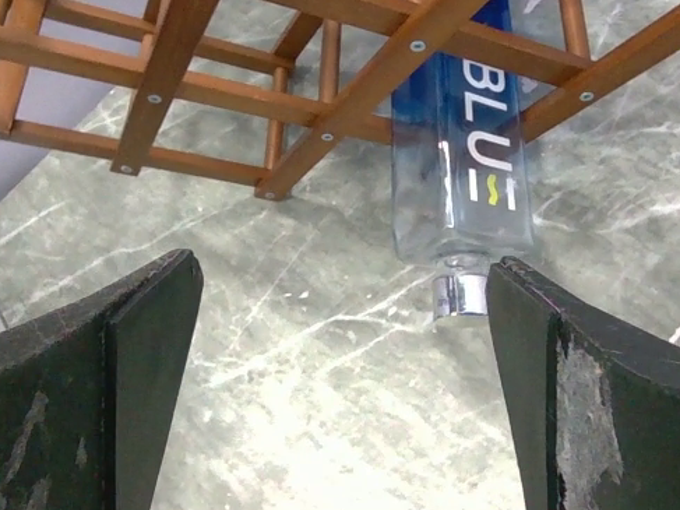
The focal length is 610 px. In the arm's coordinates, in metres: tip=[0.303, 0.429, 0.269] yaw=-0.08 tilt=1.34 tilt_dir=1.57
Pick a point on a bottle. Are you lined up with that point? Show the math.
Bottle: at (461, 185)
Going straight down, the gripper lands at: (495, 401)
Offset right in the picture ≈ 0.006 m (measured parallel to the ground, though from here the point appears left of the landing spot)
Offset up in the picture ≈ 0.095 m
Picture right, in the arm's axes = (cos(yaw), sin(yaw)) = (cos(-0.08), sin(-0.08)) = (0.997, -0.080)
Picture up, in the arm's axes = (-sin(yaw), cos(yaw)) = (0.080, 0.997)
Move = offset right · picture right + offset up · picture up = 0.006 · (0.997, -0.080) + 0.095 · (0.080, 0.997) = (0.014, 0.094) m
Goal = tip + move = (0.303, 0.429) + (0.014, 0.094) = (0.317, 0.523) m
Distance to move = √(0.014² + 0.094²) = 0.095 m
Lined up (within 0.02 m)? 0.095 ≥ 0.02, so no
